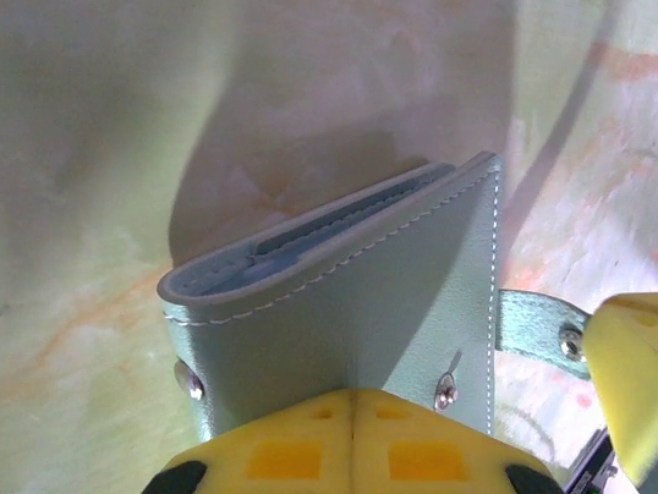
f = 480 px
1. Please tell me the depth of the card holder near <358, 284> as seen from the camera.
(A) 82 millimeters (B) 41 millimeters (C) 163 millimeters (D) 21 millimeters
A
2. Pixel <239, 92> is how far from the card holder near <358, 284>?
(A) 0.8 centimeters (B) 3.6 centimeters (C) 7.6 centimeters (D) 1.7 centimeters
B
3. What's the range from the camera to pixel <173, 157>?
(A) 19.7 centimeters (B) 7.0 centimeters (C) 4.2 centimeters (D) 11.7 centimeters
B
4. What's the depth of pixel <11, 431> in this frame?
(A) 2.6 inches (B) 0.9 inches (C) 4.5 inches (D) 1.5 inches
A
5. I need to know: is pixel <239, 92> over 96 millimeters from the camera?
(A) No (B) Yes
A
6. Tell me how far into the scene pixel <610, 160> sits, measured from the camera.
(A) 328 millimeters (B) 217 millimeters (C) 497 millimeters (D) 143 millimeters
B
